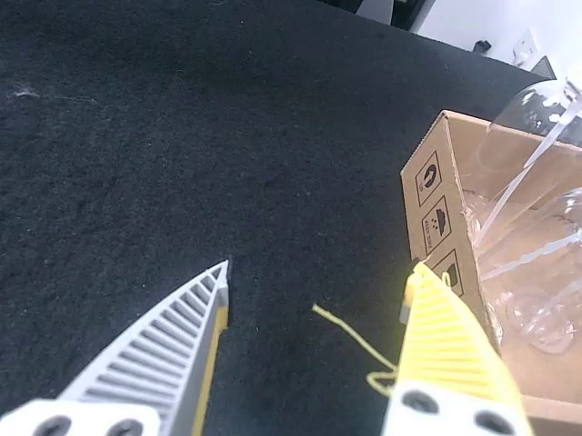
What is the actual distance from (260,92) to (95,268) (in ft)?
0.544

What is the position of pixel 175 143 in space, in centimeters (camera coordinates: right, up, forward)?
(-6.2, 4.1, 24.5)

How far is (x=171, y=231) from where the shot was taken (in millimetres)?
208

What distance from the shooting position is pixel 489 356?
88mm

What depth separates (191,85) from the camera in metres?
0.279

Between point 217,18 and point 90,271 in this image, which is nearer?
point 90,271

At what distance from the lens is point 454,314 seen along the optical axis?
10.3 cm

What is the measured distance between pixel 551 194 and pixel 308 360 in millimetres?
187

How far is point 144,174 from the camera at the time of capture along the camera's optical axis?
226mm

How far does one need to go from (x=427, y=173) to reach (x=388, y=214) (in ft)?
0.107

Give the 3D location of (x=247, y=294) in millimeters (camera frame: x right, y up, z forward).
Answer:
(-15, -39, 196)

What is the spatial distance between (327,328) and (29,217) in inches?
5.91

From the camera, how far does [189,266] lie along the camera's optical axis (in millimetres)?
198

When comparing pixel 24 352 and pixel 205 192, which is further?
pixel 205 192

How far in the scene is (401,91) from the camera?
330mm

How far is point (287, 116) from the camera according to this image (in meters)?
0.281

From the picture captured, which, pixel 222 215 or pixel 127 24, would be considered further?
pixel 127 24

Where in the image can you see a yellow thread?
(350, 334)
